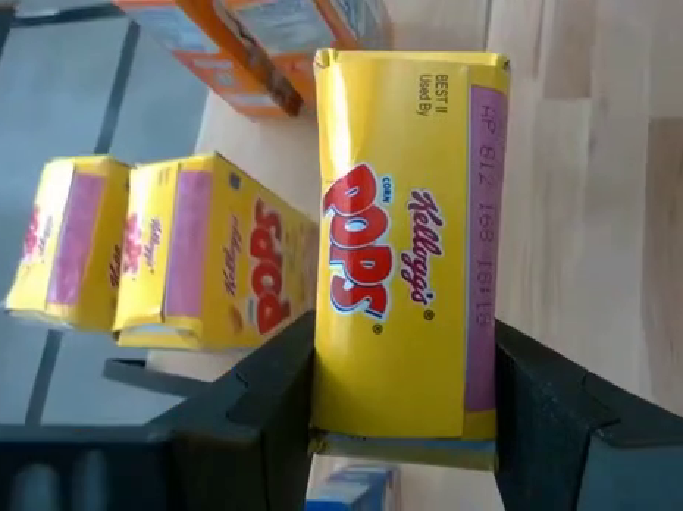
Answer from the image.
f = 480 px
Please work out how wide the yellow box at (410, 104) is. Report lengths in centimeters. 3.0 centimeters
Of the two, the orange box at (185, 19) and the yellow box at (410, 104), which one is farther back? the orange box
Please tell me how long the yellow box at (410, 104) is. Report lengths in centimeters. 6.5 centimeters
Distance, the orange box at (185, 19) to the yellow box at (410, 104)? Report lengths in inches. 7.5 inches
